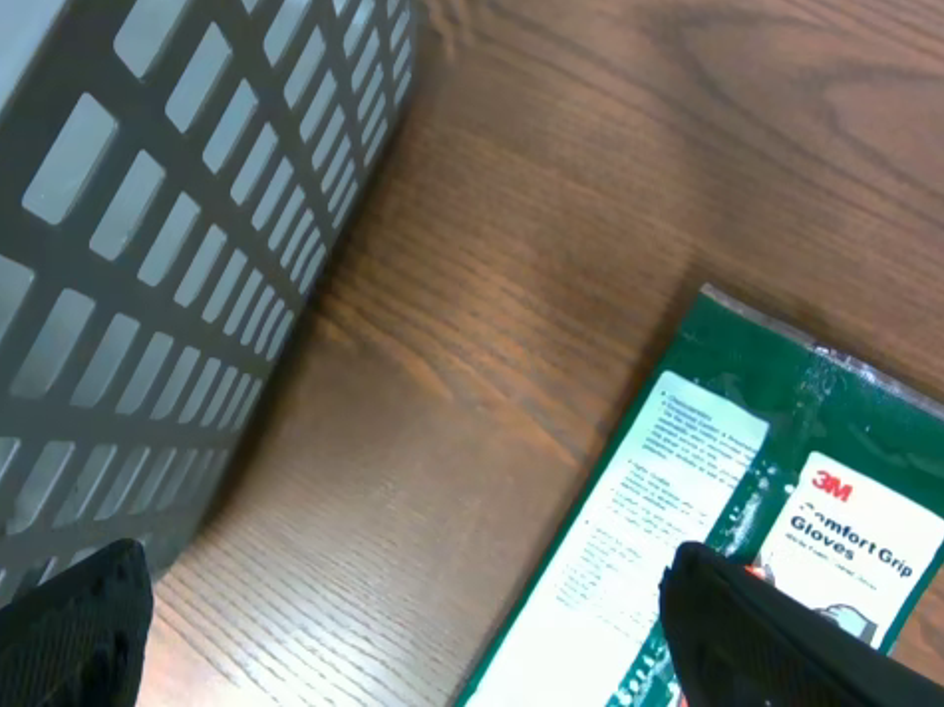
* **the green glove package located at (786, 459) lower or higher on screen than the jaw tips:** higher
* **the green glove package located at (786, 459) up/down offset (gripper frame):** down 0.094 metres
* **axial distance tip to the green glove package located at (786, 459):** 0.161 metres
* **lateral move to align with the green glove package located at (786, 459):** right 0.169 metres
